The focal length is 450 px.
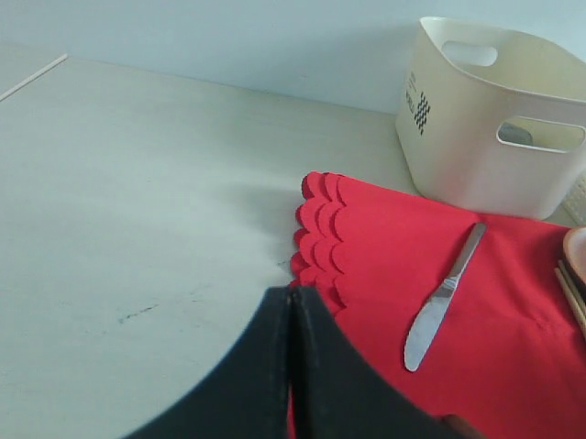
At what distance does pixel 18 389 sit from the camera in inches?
10.84

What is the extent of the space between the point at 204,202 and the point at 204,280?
10.4cm

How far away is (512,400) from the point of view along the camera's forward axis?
1.035ft

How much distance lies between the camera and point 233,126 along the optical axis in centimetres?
57.1

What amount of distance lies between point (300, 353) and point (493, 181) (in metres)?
0.417

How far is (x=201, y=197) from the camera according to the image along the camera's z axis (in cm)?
44.6

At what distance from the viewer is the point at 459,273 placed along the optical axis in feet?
1.322

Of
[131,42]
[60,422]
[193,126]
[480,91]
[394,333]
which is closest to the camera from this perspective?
[60,422]

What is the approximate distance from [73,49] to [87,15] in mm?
60

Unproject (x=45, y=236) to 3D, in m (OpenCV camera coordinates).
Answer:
(-0.203, 0.014, 0.374)

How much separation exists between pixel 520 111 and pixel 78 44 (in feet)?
1.947

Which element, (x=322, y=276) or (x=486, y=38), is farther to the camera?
(x=486, y=38)

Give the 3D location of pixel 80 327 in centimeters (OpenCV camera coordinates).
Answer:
(-14.5, 7.4, 31.4)

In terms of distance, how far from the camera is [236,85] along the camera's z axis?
2.180ft

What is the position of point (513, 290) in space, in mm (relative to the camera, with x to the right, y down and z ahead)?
(190, 61, 397)

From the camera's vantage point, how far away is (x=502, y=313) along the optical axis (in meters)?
0.375

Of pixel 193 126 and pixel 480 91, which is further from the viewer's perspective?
pixel 193 126

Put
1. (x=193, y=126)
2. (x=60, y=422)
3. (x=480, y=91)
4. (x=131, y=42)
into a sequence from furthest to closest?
1. (x=131, y=42)
2. (x=193, y=126)
3. (x=480, y=91)
4. (x=60, y=422)

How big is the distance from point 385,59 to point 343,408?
618 millimetres

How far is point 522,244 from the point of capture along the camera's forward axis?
1.468 ft

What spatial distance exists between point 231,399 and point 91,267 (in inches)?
12.74

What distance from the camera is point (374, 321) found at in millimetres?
350

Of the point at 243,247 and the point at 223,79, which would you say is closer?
the point at 243,247
